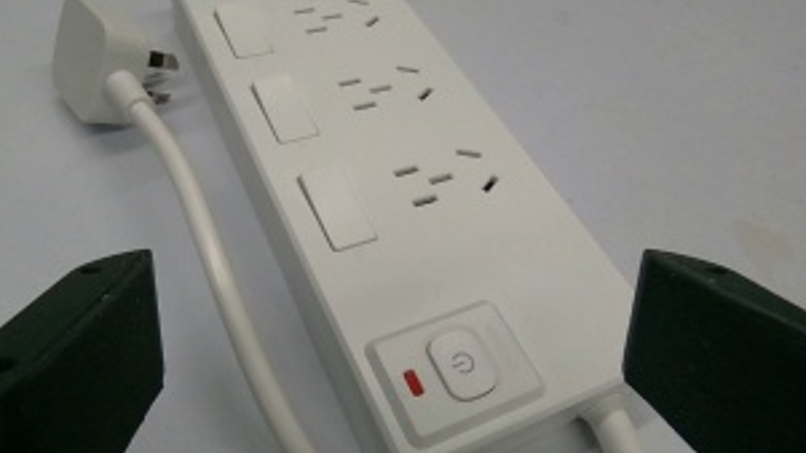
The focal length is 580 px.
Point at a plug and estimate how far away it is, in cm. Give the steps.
Location: (103, 49)
Edge pixels: (78, 117), (129, 26)
Apparent span = √((129 - 78)² + (117 - 26)²) = 104 px
Real span ≈ 3.6 cm
Distance from the camera = focal length · real span / apparent span = 580 · 3.6 / 104 = 20.1 cm
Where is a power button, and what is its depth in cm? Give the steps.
Location: (456, 349)
Edge pixels: (447, 331), (479, 396)
Apparent span = √((479 - 447)² + (396 - 331)²) = 72 px
Real span ≈ 1.8 cm
Distance from the camera = focal length · real span / apparent span = 580 · 1.8 / 72 = 14.5 cm
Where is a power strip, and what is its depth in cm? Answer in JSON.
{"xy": [461, 288], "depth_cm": 15.9}
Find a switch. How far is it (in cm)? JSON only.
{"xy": [239, 17], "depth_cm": 21.3}
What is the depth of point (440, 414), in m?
0.136
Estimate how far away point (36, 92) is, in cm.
21.7
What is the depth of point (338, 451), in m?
0.157
